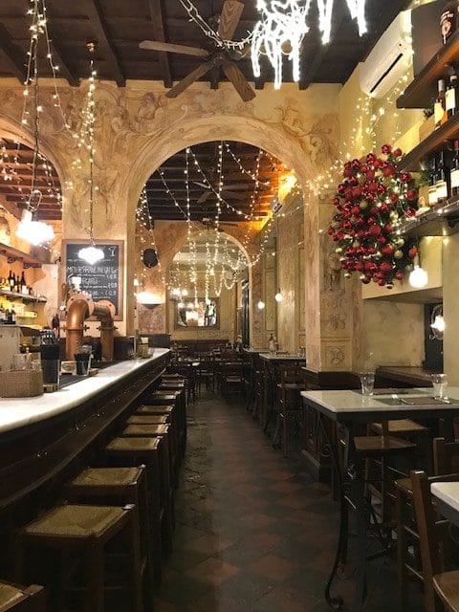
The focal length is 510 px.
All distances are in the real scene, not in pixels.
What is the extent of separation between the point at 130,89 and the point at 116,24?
42.3 inches

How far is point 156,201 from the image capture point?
1088 centimetres

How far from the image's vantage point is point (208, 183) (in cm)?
930

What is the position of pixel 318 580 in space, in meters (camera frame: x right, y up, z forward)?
(0.51, -1.56, 2.89)

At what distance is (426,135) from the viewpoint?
11.9ft

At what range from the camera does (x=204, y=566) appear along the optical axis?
3076 millimetres

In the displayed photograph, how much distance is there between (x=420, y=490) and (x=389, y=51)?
3547 millimetres

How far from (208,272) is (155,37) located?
15.8 meters

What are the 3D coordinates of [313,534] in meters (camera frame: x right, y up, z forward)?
(0.59, -1.60, 3.55)

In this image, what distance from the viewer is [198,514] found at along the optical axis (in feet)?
13.0

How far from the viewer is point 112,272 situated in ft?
18.9

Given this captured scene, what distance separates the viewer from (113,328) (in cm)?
536

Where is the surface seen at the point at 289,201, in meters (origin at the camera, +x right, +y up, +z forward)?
(1.11, 1.95, 9.46)

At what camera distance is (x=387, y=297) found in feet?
15.7

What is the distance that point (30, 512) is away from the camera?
227cm

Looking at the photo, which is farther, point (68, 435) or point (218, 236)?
point (218, 236)

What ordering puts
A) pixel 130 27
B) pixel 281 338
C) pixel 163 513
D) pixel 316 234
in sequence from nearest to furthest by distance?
pixel 163 513 → pixel 130 27 → pixel 316 234 → pixel 281 338

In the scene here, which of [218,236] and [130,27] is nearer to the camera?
[130,27]

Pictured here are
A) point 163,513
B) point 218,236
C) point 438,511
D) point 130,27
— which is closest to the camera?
point 438,511

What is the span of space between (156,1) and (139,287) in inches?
374

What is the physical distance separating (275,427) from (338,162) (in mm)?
3665

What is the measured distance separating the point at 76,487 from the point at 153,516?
2.52 feet

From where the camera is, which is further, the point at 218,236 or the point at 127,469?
the point at 218,236
